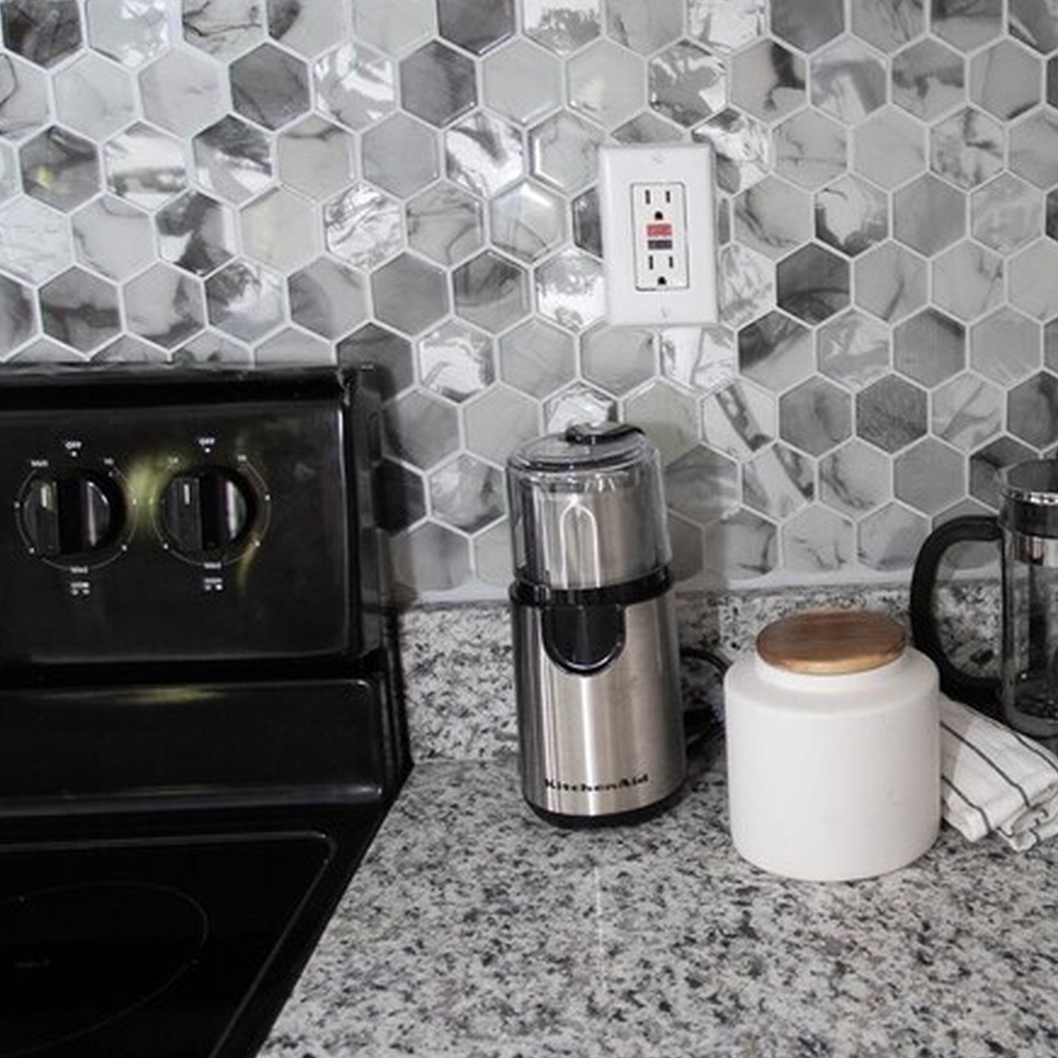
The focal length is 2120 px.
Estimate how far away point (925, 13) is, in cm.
131.2
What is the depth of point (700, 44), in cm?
130.5
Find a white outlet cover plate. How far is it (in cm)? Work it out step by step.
Location: (622, 234)
Endpoints: (656, 146), (661, 326)
Span in the image = √((661 − 656)² + (326 − 146)²) = 180 px
True span ≈ 11.2 cm
Depth = focal length × true span / span in the image = 2120 × 11.2 / 180 = 131.9 cm
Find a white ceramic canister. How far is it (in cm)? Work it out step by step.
Location: (833, 748)
Endpoints: (831, 882), (833, 610)
Span in the image = √((833 − 831)² + (882 − 610)²) = 272 px
True span ≈ 15.2 cm
Depth = focal length × true span / span in the image = 2120 × 15.2 / 272 = 118.5 cm
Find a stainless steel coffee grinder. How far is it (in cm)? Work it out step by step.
Location: (593, 627)
Endpoints: (583, 433), (607, 821)
Span in the image = √((607 − 583)² + (821 − 433)²) = 389 px
True span ≈ 22.7 cm
Depth = focal length × true span / span in the image = 2120 × 22.7 / 389 = 123.7 cm
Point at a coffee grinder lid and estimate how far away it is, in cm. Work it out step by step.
Location: (588, 510)
Endpoints: (578, 590), (595, 425)
Span in the image = √((595 − 578)² + (590 − 425)²) = 166 px
True span ≈ 9.6 cm
Depth = focal length × true span / span in the image = 2120 × 9.6 / 166 = 122.6 cm
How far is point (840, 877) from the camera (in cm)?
119.5
